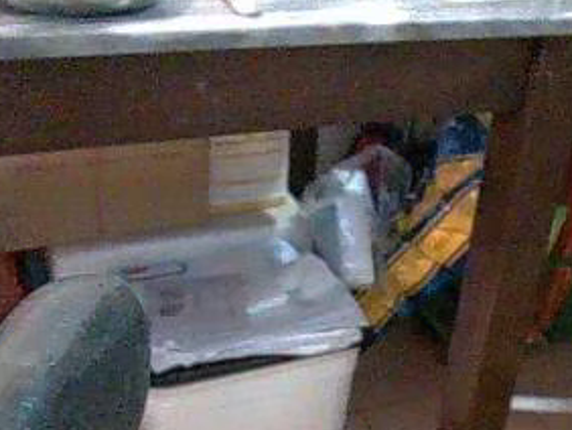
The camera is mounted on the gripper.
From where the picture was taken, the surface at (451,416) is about 40.1 inches away.
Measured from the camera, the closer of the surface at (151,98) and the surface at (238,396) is the surface at (151,98).
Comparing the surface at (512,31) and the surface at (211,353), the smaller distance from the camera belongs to the surface at (512,31).
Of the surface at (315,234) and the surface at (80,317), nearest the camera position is the surface at (80,317).
